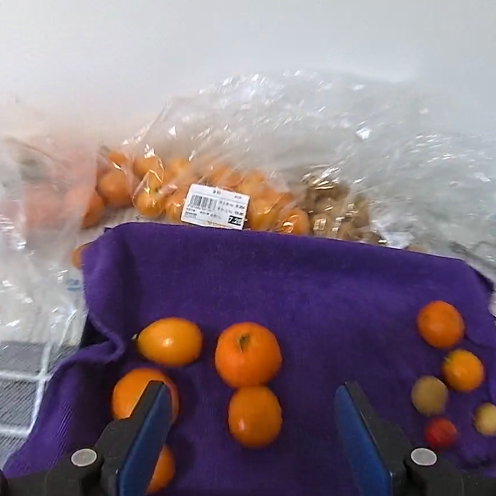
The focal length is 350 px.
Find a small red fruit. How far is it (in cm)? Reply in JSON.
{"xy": [441, 432], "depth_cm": 20.8}
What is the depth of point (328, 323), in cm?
27.3
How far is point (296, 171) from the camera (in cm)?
33.8
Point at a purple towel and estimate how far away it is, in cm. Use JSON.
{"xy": [305, 280], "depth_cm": 29.3}
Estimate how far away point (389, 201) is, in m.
0.32
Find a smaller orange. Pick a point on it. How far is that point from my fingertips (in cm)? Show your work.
Where the fingertips would meet: at (252, 390), depth: about 13.1 cm
Smaller orange: at (255, 415), depth: about 19.1 cm
Forward = object depth - fingertip depth = 19.1 - 13.1 = 6.0 cm
Right of the fingertips: about 0.2 cm
Down from the fingertips: about 3.1 cm
Straight-line distance = sqrt(forward^2 + right^2 + down^2) = sqrt(6.0^2 + 0.2^2 + 3.1^2) = 6.8 cm
